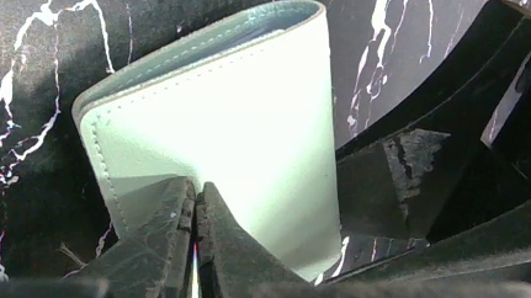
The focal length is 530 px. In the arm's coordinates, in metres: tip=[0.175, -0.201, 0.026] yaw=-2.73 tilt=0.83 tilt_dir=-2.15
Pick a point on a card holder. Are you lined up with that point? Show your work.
Card holder: at (214, 112)
Going straight down, the gripper lands at: (150, 164)
Offset right in the picture ≈ 0.006 m
Offset up in the picture ≈ 0.022 m
Picture right, in the arm's axes = (cos(yaw), sin(yaw)) = (cos(-2.73), sin(-2.73)) = (-0.916, -0.400)
Picture up, in the arm's axes = (-sin(yaw), cos(yaw)) = (0.400, -0.916)
Move = offset right * picture right + offset up * picture up = 0.006 * (-0.916, -0.400) + 0.022 * (0.400, -0.916) = (0.003, -0.023) m
New position = tip + move = (0.175, -0.201) + (0.003, -0.023) = (0.178, -0.224) m
Length of the move = sqrt(0.003^2 + (-0.023)^2) = 0.023 m
Lined up (within 0.02 m)? 0.023 >= 0.02, so no
